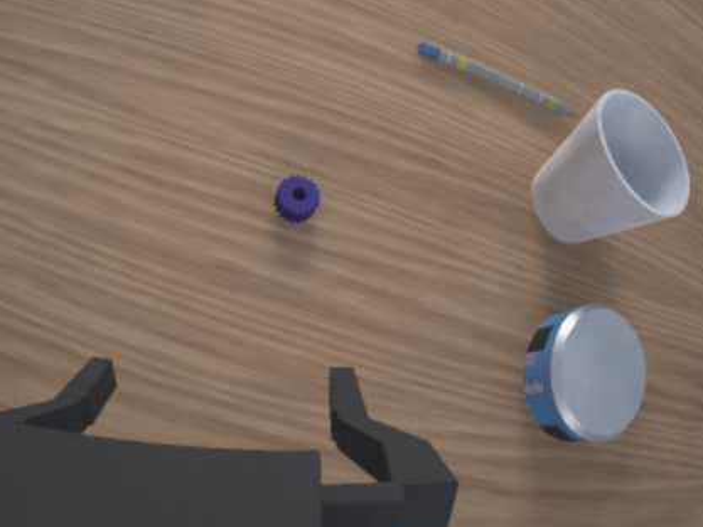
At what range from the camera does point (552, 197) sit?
0.994 ft

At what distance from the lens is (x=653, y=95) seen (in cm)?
42.7

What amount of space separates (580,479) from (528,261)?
15.0 centimetres

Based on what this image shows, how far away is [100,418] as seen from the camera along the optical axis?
0.691ft

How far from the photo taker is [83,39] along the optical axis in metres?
0.26

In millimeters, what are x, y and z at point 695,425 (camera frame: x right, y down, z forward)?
(284, 139, 325)

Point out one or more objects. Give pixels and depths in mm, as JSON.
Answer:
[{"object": "pen", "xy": [493, 78], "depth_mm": 340}, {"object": "gear", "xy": [299, 192], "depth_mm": 267}, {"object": "can", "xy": [584, 374], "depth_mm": 259}, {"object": "cup", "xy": [592, 180], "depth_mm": 261}]

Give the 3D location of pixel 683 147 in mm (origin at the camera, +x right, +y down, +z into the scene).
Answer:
(346, -110, 419)

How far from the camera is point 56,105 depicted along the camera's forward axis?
9.59 inches

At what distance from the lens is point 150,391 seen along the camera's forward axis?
0.730ft

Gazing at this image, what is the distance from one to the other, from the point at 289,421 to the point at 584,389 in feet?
0.54

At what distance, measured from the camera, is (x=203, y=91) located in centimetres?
27.5

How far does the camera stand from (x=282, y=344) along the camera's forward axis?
24.9 cm
